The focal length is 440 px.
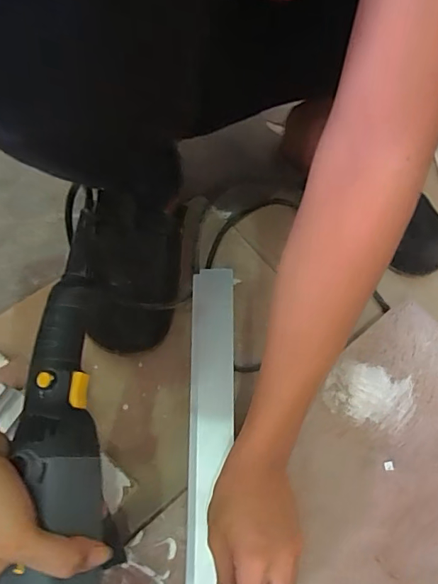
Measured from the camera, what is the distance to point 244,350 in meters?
0.531

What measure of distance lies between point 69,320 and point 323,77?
41.3 centimetres

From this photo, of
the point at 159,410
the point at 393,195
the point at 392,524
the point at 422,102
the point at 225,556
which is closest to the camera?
the point at 422,102

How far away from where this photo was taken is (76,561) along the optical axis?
0.905ft

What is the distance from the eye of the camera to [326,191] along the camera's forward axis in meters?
0.325

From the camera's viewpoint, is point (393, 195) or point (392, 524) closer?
point (393, 195)

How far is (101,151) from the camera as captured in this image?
425 millimetres

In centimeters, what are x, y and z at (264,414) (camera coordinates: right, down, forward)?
(3.9, 10.3, 35.6)

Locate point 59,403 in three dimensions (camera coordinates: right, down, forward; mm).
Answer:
(-117, 86, 340)

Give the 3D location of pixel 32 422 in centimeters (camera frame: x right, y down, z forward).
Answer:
(-13.5, 9.9, 33.3)

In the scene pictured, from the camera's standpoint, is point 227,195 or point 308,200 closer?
point 308,200

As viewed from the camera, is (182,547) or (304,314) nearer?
(304,314)

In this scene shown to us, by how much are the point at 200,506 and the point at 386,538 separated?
18.4 cm

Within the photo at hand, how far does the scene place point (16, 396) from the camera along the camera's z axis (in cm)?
45.1

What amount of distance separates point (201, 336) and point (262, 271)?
6.34 inches

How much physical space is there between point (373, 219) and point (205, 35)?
0.846ft

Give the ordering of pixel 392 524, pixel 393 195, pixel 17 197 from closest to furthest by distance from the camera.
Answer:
pixel 393 195 < pixel 392 524 < pixel 17 197

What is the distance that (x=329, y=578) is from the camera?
36.1cm

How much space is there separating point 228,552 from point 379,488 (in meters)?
0.169

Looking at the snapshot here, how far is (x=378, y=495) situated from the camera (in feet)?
1.300

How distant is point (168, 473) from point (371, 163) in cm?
36.8

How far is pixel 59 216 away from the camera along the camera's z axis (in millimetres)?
653

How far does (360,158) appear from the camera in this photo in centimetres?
30.0
